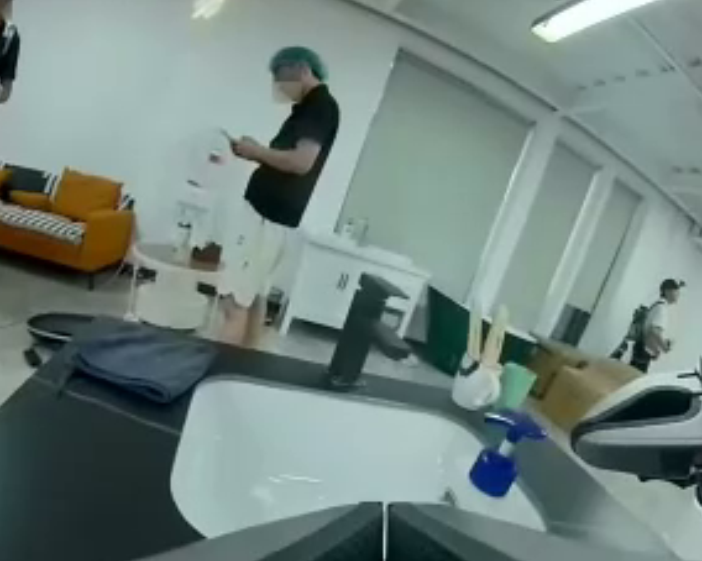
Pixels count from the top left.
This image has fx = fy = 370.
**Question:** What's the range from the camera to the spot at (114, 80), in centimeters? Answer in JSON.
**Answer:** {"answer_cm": 259.3}

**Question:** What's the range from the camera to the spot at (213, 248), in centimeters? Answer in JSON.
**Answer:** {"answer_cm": 245.9}

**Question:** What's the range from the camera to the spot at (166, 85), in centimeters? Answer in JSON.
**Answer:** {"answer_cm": 269.5}

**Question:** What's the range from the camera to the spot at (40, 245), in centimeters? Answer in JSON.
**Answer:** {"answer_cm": 223.4}

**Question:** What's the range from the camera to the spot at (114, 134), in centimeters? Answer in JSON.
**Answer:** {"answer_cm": 269.6}

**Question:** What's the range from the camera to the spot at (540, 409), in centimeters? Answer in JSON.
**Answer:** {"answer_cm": 301.9}

